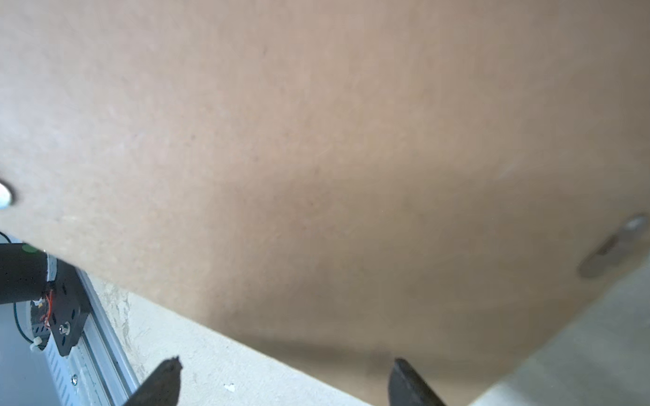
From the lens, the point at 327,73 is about 6.5 centimetres away.
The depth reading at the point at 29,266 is 30.6 centimetres.
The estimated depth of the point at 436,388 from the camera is 12.4 centimetres.
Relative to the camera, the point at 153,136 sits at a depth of 6.4 centimetres.
